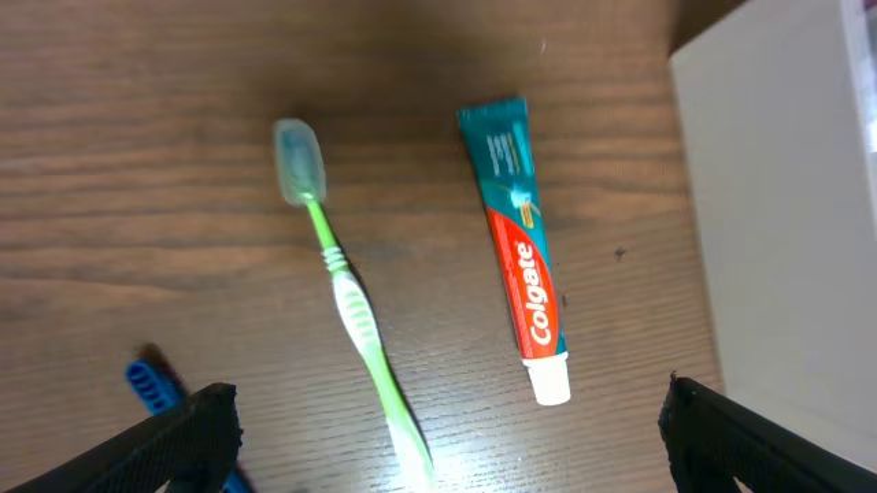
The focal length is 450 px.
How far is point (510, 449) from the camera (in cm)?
22.0
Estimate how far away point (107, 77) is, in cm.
20.1
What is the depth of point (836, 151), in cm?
15.7
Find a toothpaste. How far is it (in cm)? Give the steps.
Position in the image: (491, 122)
Edges: (490, 104), (541, 404)
Apparent size = √((541 - 490)² + (404 - 104)²) = 304 px
Actual size ≈ 14.4 cm
Distance = focal length × actual size / apparent size = 450 × 14.4 / 304 = 21.3 cm
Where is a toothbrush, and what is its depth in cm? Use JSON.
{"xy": [296, 148], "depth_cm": 18.7}
